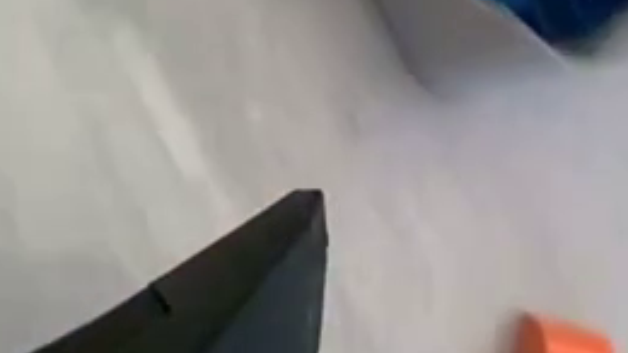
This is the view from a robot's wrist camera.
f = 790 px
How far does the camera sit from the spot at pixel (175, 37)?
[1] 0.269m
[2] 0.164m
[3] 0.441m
[1]
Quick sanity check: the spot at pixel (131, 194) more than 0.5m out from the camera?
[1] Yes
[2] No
[2]
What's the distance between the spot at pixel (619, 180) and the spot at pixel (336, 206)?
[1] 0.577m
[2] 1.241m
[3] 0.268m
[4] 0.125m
[4]
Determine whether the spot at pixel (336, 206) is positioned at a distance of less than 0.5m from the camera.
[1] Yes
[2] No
[1]
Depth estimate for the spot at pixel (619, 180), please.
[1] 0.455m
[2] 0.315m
[2]
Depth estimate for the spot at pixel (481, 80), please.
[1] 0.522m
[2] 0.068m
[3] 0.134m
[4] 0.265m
[4]
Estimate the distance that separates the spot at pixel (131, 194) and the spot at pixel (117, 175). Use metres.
0.008m
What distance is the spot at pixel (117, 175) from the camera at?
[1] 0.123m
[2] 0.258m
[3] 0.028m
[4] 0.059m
[2]
